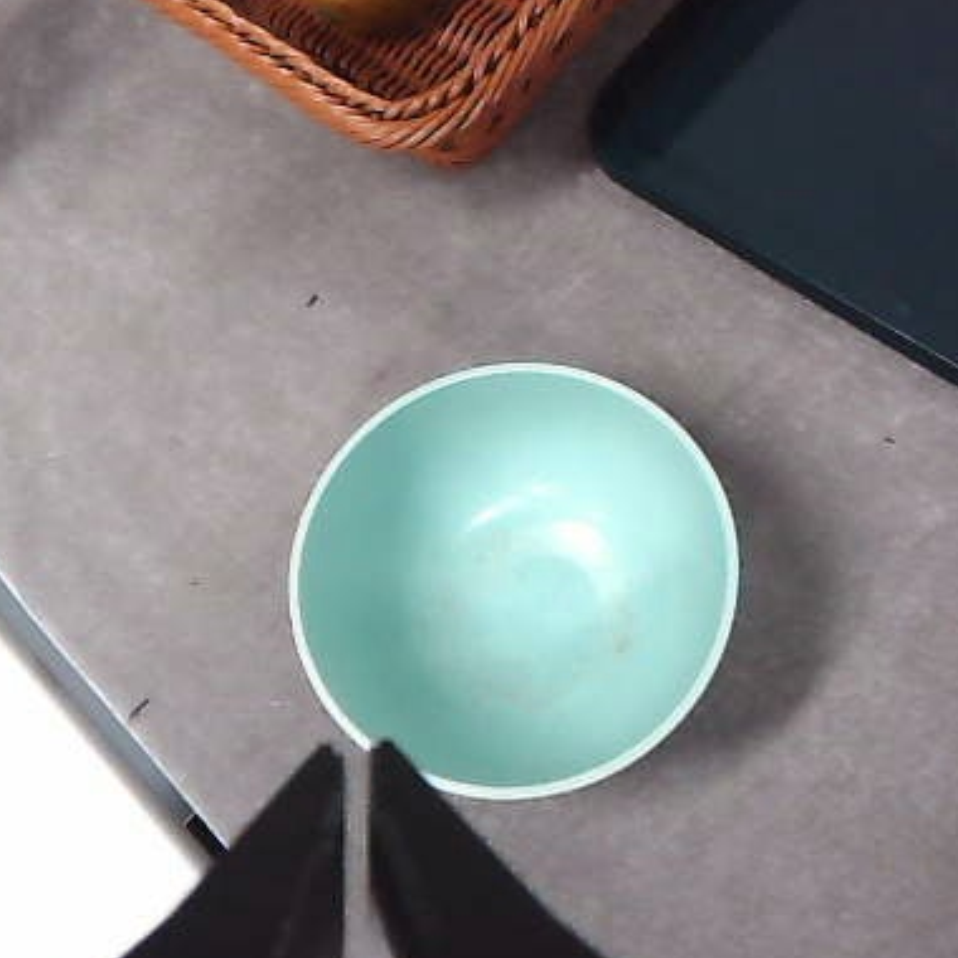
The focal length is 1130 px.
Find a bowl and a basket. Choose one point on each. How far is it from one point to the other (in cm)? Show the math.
Bowl: pixel (518, 550), depth: about 35.4 cm
Basket: pixel (439, 94), depth: about 34.8 cm
Difference in the image plane: about 14.2 cm
Depth difference = 35.4 - 34.8 = 0.6 cm
Distance = sqrt(difference in the image plane^2 + depth difference^2) = sqrt(14.2^2 + 0.6^2) = 14.2 cm
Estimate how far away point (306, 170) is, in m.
0.435
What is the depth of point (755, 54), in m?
0.388
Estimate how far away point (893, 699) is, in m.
0.311
